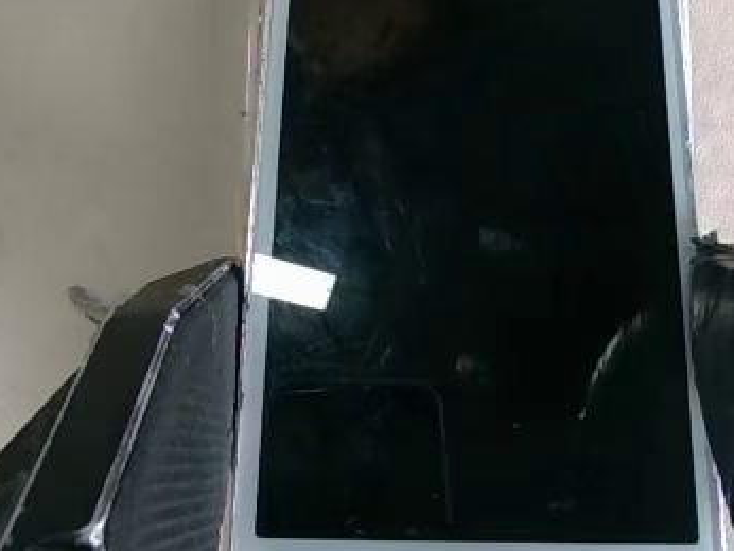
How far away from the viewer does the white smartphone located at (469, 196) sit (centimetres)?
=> 10.2 cm
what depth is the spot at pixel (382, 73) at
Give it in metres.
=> 0.105 m
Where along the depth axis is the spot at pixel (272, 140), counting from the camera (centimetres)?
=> 10.3 cm
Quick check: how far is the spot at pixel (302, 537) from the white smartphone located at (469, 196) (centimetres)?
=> 4.4 cm
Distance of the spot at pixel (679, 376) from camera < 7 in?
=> Yes
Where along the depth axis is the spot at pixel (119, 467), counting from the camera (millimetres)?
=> 64 mm
